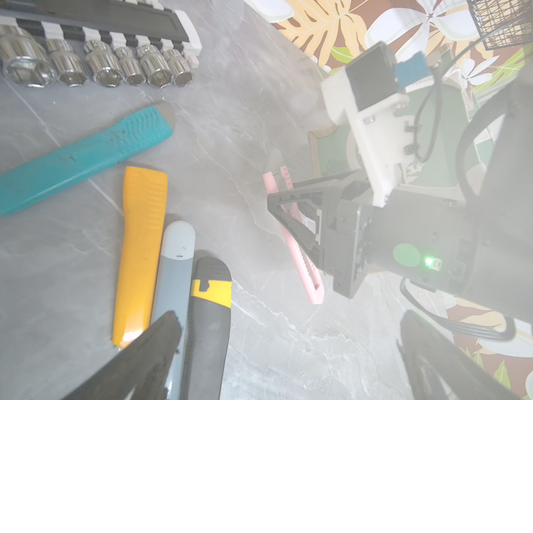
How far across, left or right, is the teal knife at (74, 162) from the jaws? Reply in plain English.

Looks like 16.9 cm left.

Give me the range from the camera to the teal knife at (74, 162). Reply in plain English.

About 17.6 cm from the camera.

